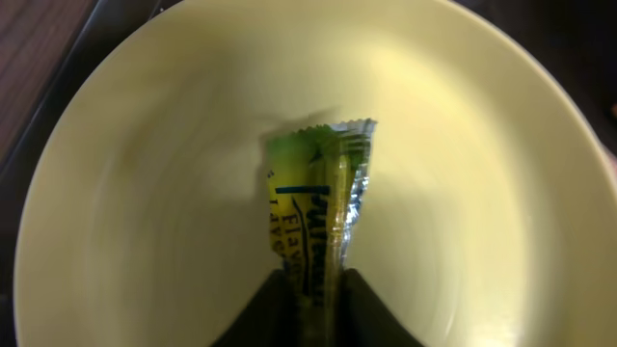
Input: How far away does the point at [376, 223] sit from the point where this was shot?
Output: 4.1in
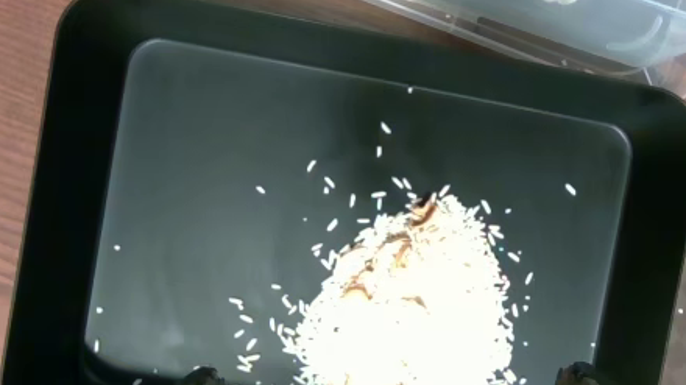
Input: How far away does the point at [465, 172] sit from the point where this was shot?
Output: 9.6in
